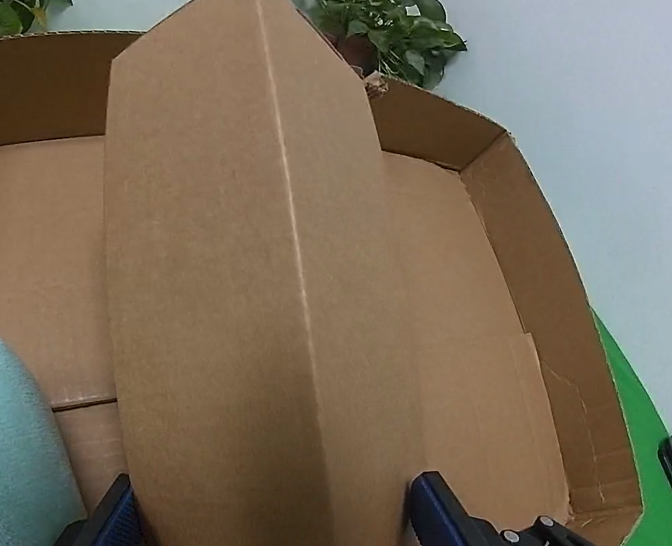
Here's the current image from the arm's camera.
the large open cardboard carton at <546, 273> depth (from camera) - 32.4 cm
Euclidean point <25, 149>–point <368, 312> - 20.0 cm
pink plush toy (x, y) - Not in the image
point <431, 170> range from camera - 34.7 cm
